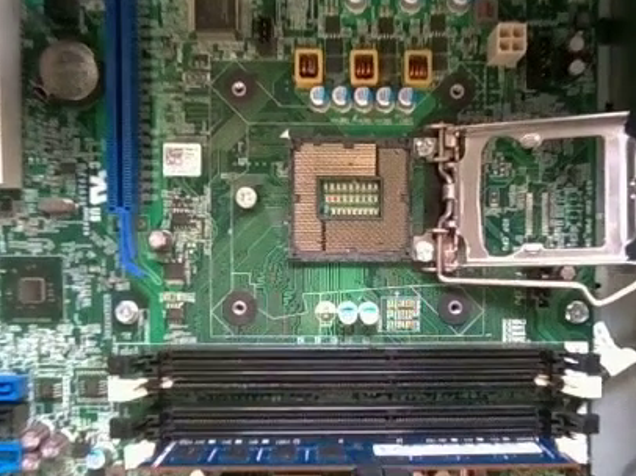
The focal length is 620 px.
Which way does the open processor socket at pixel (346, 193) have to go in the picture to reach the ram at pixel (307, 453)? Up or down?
Down.

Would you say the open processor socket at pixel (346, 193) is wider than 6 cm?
No.

